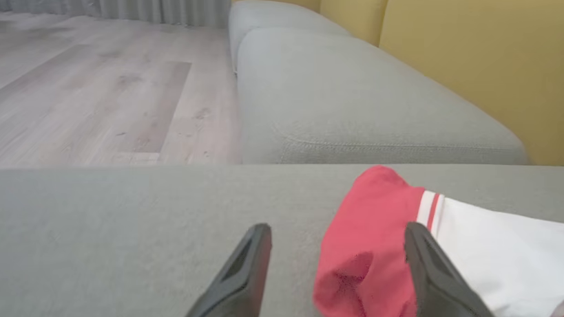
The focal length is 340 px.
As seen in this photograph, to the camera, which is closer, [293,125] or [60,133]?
[293,125]

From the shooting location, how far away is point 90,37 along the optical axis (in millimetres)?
2671

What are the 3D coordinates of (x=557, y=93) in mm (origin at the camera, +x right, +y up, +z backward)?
(565, 142, -629)

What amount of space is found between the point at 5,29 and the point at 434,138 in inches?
124.00

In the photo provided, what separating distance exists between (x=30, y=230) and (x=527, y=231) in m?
0.36

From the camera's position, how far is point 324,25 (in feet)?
5.65

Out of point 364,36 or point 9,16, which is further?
point 9,16

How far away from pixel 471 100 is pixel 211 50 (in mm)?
2121

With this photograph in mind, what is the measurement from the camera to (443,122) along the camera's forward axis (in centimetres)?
64.0

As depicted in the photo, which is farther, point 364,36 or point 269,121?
point 364,36

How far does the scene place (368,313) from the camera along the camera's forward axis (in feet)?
0.56

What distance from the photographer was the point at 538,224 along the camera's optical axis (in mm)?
202

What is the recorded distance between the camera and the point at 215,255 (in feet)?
0.81

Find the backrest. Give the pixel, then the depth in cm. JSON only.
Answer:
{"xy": [549, 54], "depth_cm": 65.7}

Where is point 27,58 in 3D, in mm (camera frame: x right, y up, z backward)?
(-1360, 528, -2068)

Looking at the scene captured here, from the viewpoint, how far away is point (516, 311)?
0.14m

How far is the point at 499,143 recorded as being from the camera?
62.2 cm

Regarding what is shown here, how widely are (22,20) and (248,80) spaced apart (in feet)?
9.70
